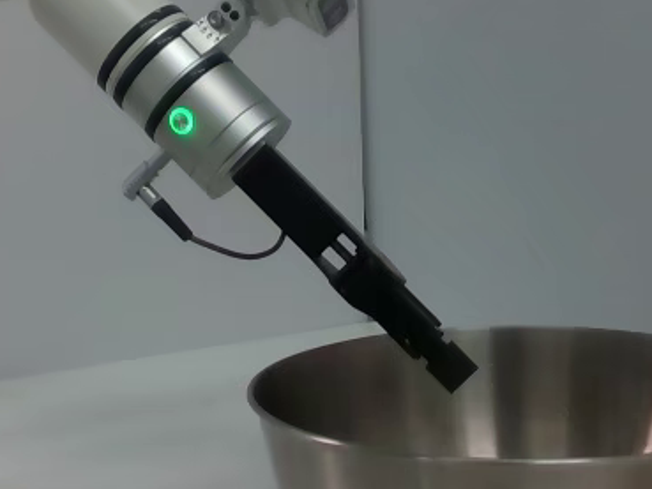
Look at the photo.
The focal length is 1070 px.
<question>Judge whether pixel x=85, y=126 lies more than 200 centimeters away from the camera. Return a boolean.</question>
<answer>False</answer>
<question>Which is at a greater distance from the camera, pixel x=219, y=443 or pixel x=401, y=251?</question>
<answer>Pixel x=401, y=251.</answer>
<question>Pick the farther one: pixel x=128, y=253 or pixel x=626, y=168.</question>
<answer>Pixel x=128, y=253.</answer>
<question>Which is the closer of the two, pixel x=467, y=433 or pixel x=112, y=329?</question>
<answer>Pixel x=467, y=433.</answer>
<question>how far apart pixel x=128, y=253 and pixel x=626, y=168</question>
<answer>About 44.4 centimeters.</answer>
<question>Pixel x=112, y=329 from pixel x=219, y=443, distance?</question>
<answer>About 29.3 centimeters.</answer>
<question>Not the pixel distance, the real one: how far is pixel x=401, y=251 from pixel x=85, y=126?</question>
<answer>About 32.6 centimeters.</answer>
